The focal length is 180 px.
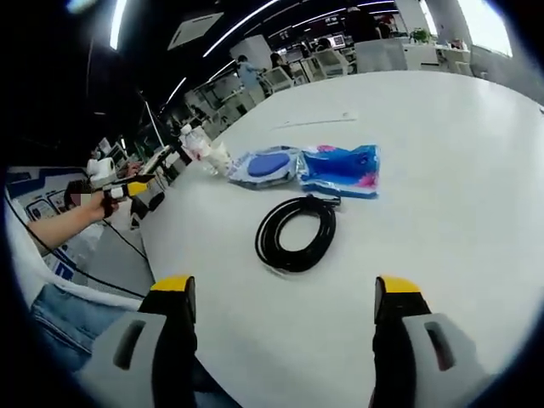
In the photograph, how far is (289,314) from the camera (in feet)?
0.552

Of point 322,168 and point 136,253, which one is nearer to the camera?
point 322,168

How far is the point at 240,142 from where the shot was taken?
63.0cm

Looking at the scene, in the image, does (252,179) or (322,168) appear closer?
(322,168)

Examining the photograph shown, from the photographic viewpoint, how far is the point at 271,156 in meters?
0.398

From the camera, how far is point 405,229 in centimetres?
17.2

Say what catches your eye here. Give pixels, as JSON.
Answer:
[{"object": "coiled cable", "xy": [297, 234]}]

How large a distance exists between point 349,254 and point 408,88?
596mm

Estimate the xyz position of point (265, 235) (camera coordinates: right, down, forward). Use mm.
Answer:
(-22, 51, 250)

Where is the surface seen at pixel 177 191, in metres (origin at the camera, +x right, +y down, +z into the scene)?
(-0.410, -0.030, 0.623)

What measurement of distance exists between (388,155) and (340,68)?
2686mm

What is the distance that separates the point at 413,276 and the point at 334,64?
115.11 inches

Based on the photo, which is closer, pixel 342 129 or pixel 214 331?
pixel 214 331

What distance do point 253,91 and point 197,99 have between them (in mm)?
2269

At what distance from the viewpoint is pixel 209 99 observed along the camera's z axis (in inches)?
172.97

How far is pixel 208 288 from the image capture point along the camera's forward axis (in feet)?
0.787

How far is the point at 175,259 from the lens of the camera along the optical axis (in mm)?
330

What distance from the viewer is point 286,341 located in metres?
0.146
